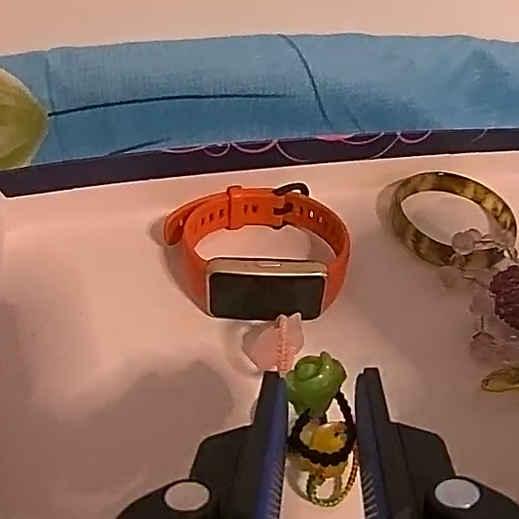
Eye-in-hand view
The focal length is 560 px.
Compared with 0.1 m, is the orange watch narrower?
Yes.
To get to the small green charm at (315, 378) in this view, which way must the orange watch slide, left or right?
Right.
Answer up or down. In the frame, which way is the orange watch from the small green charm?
Up.
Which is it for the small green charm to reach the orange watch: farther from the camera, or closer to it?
Farther.
